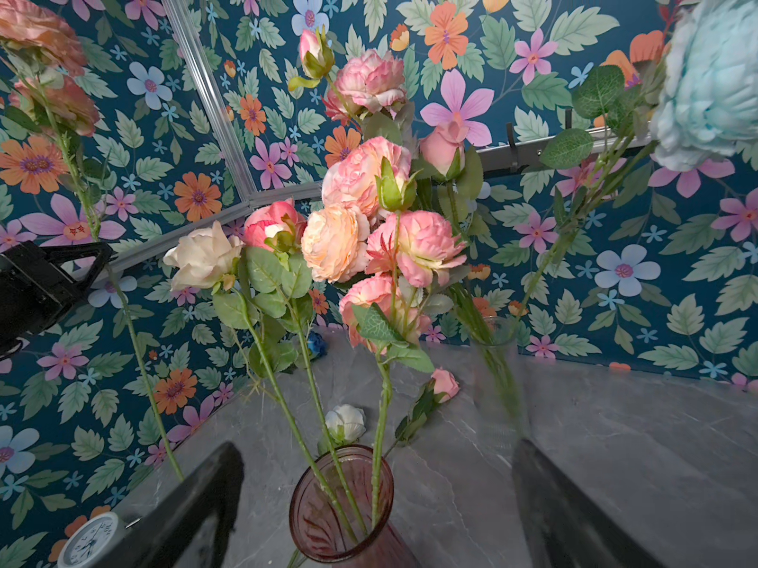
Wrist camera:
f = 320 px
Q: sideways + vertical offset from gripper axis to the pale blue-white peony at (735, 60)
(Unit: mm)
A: It needs 172mm right and 107mm up.
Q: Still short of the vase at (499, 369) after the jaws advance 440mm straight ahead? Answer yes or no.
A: no
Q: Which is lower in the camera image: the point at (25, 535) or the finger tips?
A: In the camera image, the point at (25, 535) appears lower than the finger tips.
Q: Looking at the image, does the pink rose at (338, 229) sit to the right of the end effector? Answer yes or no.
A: no
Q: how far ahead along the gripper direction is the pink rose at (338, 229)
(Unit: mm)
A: Roughly 201mm.
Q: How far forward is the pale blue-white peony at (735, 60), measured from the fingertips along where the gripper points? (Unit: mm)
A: Still 114mm.
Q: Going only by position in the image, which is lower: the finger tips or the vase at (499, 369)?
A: The finger tips are lower in the image.
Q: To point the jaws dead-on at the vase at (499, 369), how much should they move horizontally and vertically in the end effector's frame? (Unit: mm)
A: The gripper should go 187mm right and 226mm down.
